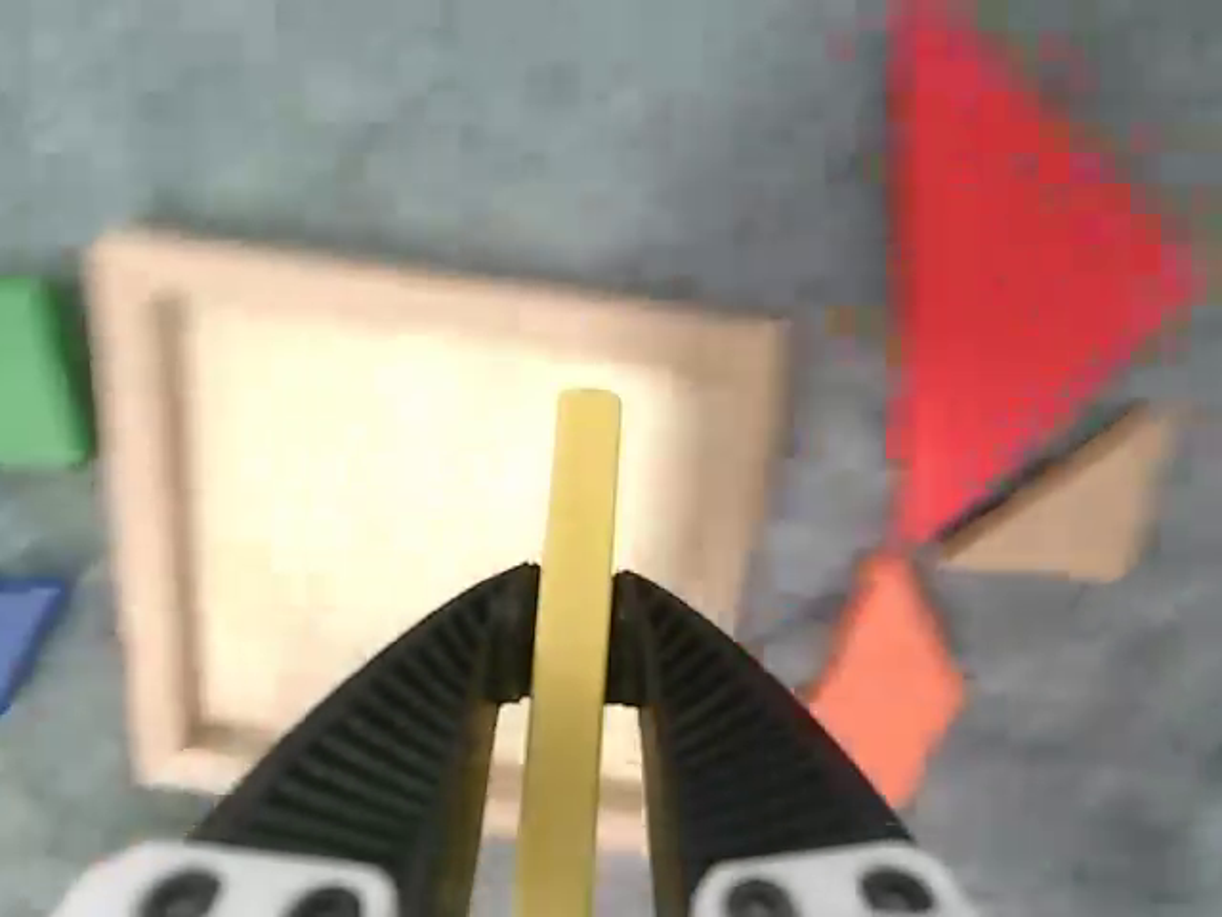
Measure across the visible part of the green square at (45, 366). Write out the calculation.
Actual size ≈ 3.6 cm
Edge pixels: (45, 285), (45, 467)
Apparent size = 467 - 285 = 182 px
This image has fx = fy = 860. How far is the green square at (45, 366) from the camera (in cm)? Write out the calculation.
Depth = focal length * actual size / apparent size = 860 * 3.6 / 182 = 17.0 cm
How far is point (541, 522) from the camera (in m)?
0.176
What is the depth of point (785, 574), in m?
0.178
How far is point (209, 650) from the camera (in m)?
0.191
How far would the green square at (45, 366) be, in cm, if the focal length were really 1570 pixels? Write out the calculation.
Depth = focal length * actual size / apparent size = 1570 * 3.6 / 182 = 31.1 cm
